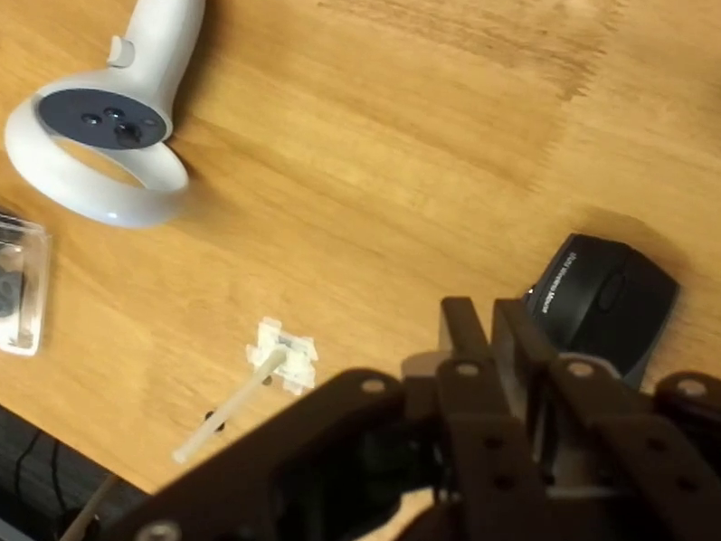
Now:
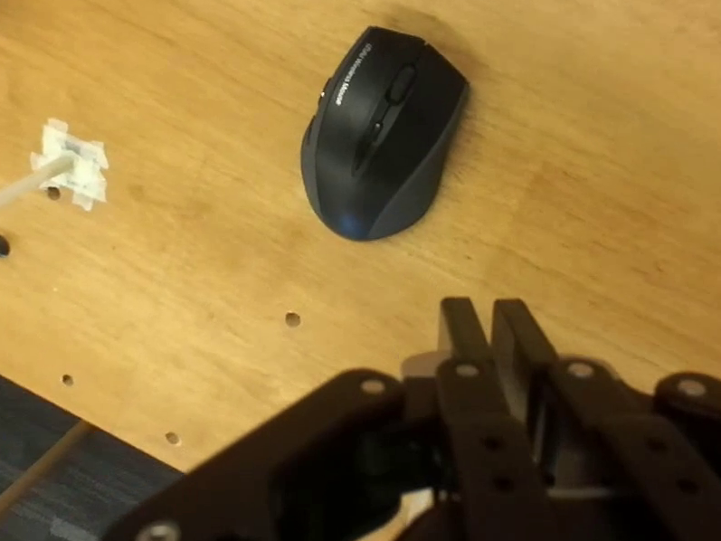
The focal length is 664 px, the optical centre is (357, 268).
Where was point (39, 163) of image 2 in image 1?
[255, 355]
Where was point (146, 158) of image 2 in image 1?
[353, 353]
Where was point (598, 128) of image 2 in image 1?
out of view
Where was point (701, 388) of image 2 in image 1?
on the gripper
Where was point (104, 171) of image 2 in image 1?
[314, 362]
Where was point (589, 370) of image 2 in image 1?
on the gripper
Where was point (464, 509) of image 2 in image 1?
on the gripper
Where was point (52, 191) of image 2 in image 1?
[266, 379]
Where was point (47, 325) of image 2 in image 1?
hidden
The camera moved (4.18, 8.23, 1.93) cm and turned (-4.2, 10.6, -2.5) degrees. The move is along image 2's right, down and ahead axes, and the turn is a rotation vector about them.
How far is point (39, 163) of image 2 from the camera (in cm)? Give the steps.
Match in image 1: (255, 355)
Lens distortion: small
Without the rotation = (255, 355) rotated by (4.2, -10.6, 2.5) degrees = (122, 301)
Parallax in y = 301 - 163 = 138 px
Pixels from centre = 301 - 268 = 33 px
Depth = (focal length × move down - pixels from centre × move ahead) / parallax = (664 × 8.23 - 33 × 1.93) / 138 = (5464.72 - 63.69) / 138 = 5401.03 / 138 = 39.1 cm
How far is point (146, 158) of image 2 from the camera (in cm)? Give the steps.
Match in image 1: (353, 353)
Lens distortion: small
Without the rotation = (353, 353) rotated by (4.2, -10.6, 2.5) degrees = (226, 302)
Parallax in y = 302 - 158 = 144 px
Pixels from centre = 302 - 268 = 34 px
Depth = (focal length × move down - pixels from centre × move ahead) / parallax = (664 × 8.23 - 34 × 1.93) / 144 = (5464.72 - 65.62) / 144 = 5399.1 / 144 = 37.5 cm
